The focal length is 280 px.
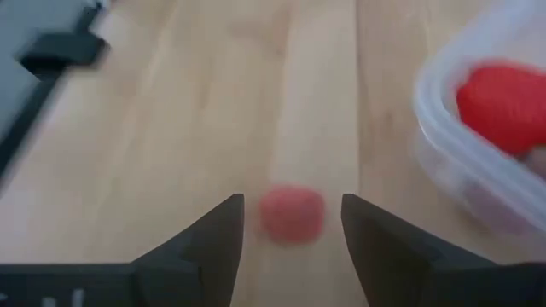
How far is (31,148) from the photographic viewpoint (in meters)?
0.167

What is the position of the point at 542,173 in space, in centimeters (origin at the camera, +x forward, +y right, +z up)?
(13.2, 13.1, -0.9)

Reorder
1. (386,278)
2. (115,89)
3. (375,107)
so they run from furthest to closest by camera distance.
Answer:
(115,89) → (375,107) → (386,278)

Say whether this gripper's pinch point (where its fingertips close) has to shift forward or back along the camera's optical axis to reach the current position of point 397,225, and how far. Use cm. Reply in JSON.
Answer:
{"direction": "back", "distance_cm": 3.3}

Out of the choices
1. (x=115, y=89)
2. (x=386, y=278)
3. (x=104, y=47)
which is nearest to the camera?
(x=386, y=278)

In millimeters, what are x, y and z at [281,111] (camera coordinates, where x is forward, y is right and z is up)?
(165, 7, 26)

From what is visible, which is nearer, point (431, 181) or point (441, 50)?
point (431, 181)

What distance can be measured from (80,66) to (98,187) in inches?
4.02

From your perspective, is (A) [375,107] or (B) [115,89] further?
(B) [115,89]

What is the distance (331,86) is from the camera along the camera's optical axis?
17.0 cm

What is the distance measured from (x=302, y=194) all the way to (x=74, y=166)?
132 millimetres

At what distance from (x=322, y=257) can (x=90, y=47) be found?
8.28 inches

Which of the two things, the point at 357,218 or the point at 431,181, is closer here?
the point at 357,218

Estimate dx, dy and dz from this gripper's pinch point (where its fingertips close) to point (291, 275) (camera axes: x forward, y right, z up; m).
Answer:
(0.014, -0.001, -0.035)

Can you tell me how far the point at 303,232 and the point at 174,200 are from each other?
68mm

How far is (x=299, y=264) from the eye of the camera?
0.409 feet

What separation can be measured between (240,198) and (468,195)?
0.366 feet

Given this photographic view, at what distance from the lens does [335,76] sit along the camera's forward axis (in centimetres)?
17.4

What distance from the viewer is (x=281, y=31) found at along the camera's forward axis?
0.647 feet

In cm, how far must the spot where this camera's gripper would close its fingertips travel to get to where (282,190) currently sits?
3.2

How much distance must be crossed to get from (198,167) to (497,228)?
0.148m

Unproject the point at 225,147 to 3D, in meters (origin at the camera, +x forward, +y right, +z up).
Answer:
(0.156, -0.025, 0.004)

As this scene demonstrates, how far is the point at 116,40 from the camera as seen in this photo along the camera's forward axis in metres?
0.207

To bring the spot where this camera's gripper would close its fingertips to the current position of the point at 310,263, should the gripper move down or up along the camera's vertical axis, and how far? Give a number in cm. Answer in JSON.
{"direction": "down", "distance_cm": 3.0}

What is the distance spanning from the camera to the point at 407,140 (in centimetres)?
14.9

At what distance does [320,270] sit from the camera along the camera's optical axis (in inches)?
4.83

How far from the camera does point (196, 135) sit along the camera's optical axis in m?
0.162
